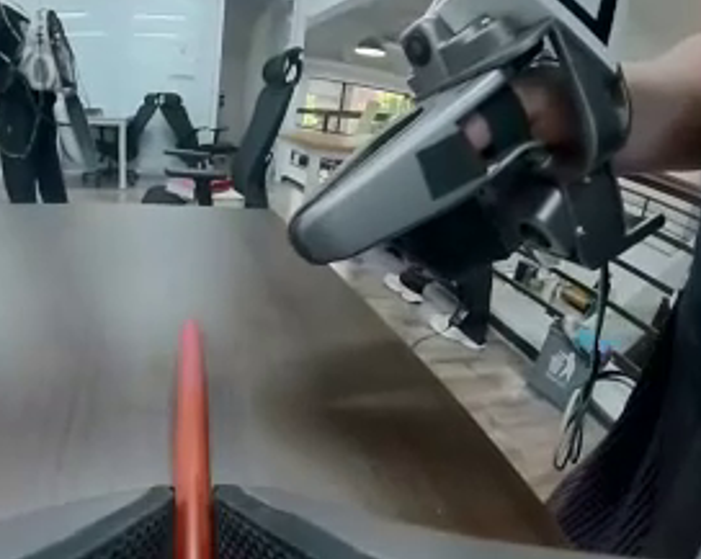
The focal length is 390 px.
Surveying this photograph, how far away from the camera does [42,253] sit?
251mm

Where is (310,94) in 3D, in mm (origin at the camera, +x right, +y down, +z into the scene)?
(-385, -2318, 4729)

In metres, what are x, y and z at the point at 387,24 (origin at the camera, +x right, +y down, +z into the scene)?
(0.580, -2.784, 4.118)

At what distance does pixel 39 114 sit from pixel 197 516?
6.645 feet

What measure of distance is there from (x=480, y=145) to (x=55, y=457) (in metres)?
0.21

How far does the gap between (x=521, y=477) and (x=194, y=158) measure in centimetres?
200.1

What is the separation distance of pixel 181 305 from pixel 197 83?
4717mm

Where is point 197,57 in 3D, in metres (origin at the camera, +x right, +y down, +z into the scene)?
(-1.571, -2.603, 3.923)

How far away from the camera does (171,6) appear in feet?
11.66

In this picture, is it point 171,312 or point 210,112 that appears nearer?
point 171,312

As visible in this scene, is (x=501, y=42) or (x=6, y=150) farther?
(x=6, y=150)

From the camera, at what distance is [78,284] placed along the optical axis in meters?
0.22

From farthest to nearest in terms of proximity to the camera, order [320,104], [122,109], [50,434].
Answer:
[320,104], [122,109], [50,434]

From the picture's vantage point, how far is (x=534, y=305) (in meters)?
2.41

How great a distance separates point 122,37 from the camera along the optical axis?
340.6 cm

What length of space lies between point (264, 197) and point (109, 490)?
1676 mm

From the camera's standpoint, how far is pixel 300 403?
180mm

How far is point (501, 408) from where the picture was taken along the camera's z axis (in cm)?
160.7

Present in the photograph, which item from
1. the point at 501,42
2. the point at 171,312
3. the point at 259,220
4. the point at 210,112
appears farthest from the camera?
the point at 210,112

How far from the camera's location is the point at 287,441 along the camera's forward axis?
0.511ft

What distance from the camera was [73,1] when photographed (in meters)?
2.99

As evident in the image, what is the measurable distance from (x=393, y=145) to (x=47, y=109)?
198.7cm
